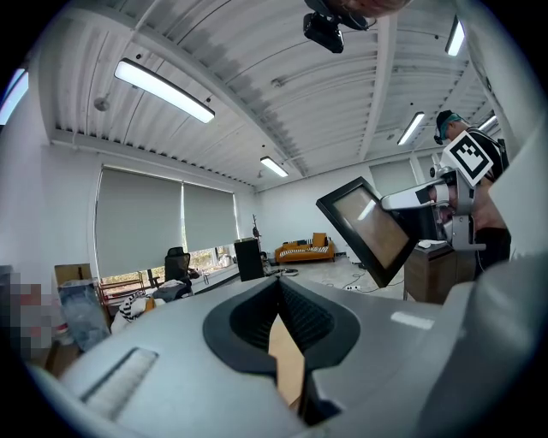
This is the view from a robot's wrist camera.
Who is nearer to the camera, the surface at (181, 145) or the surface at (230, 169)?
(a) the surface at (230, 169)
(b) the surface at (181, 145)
(b) the surface at (181, 145)
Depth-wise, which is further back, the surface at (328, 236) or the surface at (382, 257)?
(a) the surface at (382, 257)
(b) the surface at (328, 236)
(b) the surface at (328, 236)
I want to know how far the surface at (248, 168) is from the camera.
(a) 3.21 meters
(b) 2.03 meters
(a) 3.21 meters
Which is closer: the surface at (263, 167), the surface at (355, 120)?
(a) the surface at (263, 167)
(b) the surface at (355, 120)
(b) the surface at (355, 120)
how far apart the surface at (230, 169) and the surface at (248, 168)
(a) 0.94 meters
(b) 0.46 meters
(b) 0.46 meters
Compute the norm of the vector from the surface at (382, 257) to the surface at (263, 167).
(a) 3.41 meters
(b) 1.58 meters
(a) 3.41 meters
